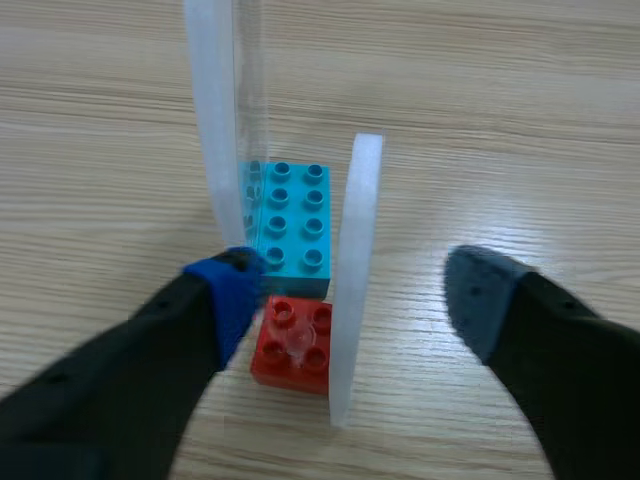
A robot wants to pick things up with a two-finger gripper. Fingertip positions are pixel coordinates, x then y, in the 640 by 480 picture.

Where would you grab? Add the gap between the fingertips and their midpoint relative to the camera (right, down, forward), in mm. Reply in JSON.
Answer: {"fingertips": [[287, 284], [408, 288]], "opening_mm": 31, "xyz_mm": [6, 10, 100]}

